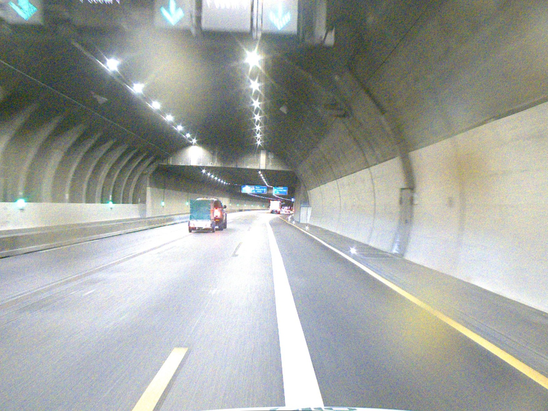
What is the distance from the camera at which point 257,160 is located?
2201 inches

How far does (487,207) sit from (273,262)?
6737 mm

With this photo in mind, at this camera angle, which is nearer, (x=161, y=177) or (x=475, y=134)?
(x=475, y=134)

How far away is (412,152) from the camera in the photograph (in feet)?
51.5

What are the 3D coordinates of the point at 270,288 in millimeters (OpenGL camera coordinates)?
(-74, -1527, -10623)

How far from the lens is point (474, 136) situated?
11.0m

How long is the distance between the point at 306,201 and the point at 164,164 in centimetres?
1470

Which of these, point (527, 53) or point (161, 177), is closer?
point (527, 53)

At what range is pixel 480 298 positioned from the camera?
9.62m

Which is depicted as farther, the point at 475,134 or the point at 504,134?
the point at 475,134

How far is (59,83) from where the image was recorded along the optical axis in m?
24.6

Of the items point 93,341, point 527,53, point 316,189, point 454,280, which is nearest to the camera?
point 93,341

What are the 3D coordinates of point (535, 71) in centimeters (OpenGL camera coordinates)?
(386, 189, -809)

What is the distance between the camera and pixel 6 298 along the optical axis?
907cm

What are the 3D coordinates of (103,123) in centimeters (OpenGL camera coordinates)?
(-1026, 473, -3355)

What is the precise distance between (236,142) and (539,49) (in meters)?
48.9

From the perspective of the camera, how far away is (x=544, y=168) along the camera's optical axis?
338 inches

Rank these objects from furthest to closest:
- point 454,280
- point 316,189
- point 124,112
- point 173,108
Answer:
point 316,189 → point 173,108 → point 124,112 → point 454,280

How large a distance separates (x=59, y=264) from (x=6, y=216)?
578 inches

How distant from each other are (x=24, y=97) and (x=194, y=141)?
2922 centimetres

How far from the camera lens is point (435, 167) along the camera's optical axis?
13975mm

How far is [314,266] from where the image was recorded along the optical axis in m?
15.1

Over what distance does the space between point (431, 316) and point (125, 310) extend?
4.54 meters
